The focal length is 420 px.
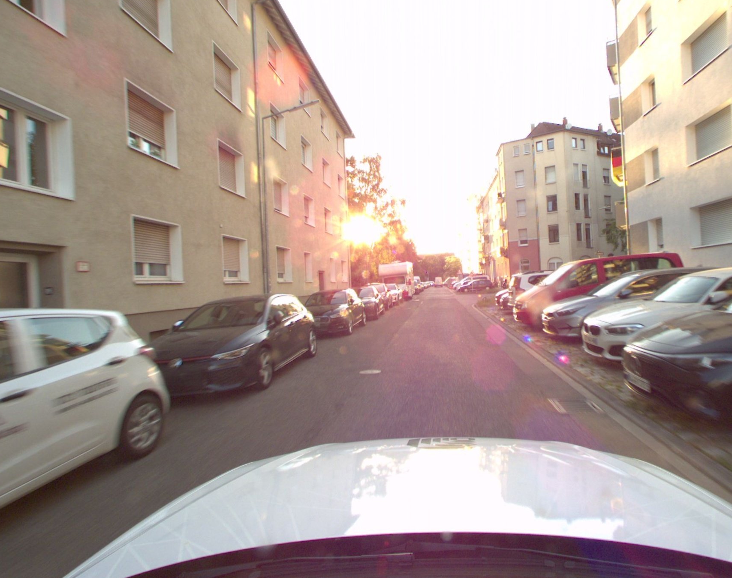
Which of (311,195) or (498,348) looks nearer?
(498,348)

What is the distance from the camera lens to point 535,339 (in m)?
9.28

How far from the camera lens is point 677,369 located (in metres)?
3.51

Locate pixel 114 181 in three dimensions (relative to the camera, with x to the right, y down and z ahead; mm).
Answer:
(-5311, -2314, 10060)

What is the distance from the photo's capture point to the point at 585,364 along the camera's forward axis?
642 centimetres

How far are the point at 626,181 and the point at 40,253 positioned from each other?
1983cm

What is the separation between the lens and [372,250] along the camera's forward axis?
49.0 metres

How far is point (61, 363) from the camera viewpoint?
3664 mm

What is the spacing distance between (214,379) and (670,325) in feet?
18.7

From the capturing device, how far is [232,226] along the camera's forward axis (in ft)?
49.5

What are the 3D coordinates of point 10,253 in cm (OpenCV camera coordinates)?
(-599, -62, 834)

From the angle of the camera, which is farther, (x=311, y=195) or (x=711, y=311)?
(x=311, y=195)

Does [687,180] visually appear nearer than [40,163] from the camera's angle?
No

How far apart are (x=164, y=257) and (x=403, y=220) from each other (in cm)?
4090

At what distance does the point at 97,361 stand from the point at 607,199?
2097 inches

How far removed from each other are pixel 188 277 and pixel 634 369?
1140 centimetres

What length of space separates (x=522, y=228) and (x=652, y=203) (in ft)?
110

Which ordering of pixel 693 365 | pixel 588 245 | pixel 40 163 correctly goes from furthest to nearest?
1. pixel 588 245
2. pixel 40 163
3. pixel 693 365

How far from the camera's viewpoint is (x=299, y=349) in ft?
27.6

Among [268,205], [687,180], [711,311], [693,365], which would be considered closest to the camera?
[693,365]

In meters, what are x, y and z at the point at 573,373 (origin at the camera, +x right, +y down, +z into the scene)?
(3.20, 1.28, 5.96)

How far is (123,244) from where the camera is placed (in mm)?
10237

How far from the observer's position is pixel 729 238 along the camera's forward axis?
1113 cm
